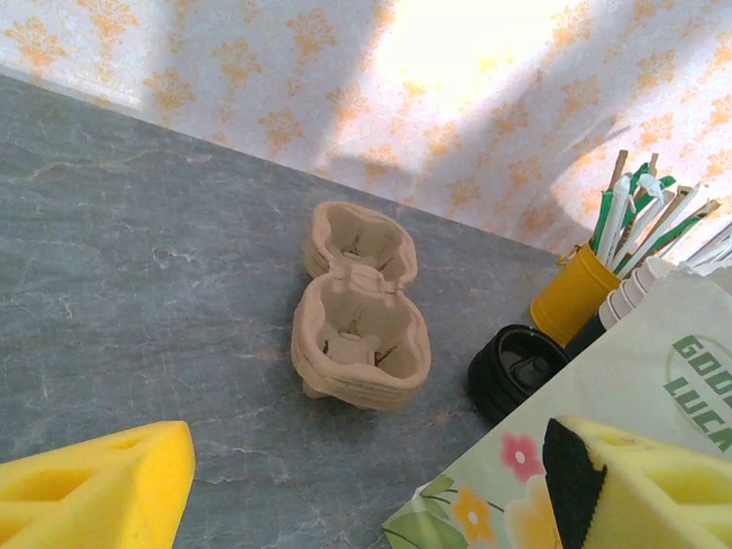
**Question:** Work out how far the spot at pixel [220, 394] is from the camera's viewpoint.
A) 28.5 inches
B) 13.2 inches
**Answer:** B) 13.2 inches

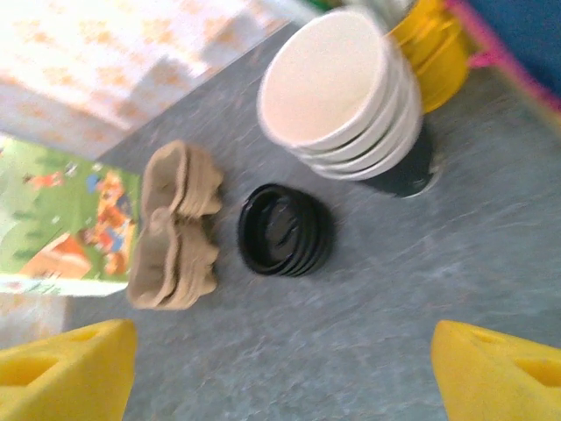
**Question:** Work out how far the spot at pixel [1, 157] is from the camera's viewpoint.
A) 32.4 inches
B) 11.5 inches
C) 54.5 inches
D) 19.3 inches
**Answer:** D) 19.3 inches

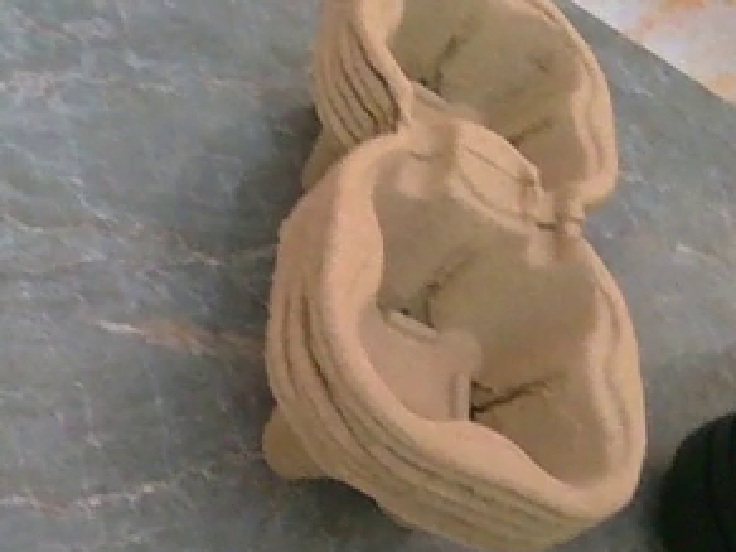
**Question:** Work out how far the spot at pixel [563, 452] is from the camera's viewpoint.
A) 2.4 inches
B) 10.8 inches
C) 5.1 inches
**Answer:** B) 10.8 inches

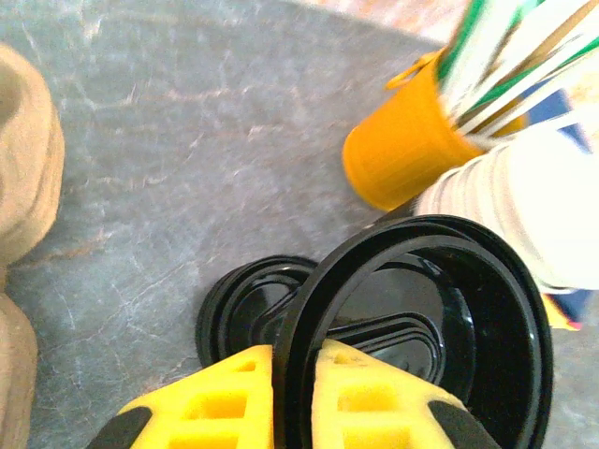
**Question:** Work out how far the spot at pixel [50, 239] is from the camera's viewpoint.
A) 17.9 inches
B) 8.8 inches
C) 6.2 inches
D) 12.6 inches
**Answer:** B) 8.8 inches

